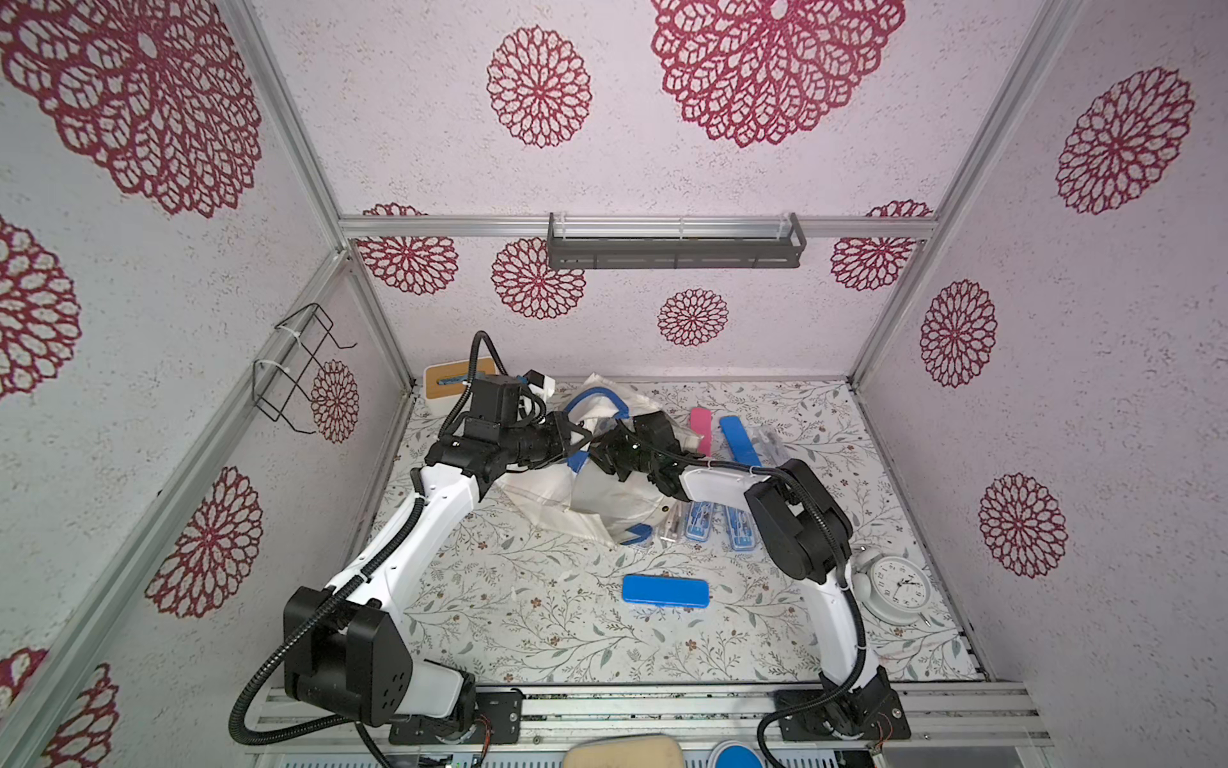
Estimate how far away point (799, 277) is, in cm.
106.7
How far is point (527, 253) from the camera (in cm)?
101.2
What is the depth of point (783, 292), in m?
1.10
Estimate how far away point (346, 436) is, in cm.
102.2
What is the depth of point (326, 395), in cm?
94.8
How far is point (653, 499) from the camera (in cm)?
92.6
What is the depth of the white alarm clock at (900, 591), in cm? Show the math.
Opposite edges: (894, 624), (906, 558)
Physical size ≈ 12.1 cm
Apparent size = √((906 - 894)² + (624 - 558)²) = 67 px
Focal length ≈ 480 px
Distance from the camera = focal length × physical size / apparent size = 480 × 12.1 / 67 = 86.7 cm
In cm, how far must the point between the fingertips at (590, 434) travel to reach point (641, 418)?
10.4
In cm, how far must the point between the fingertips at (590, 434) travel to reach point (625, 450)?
12.0
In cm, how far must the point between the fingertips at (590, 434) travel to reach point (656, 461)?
12.4
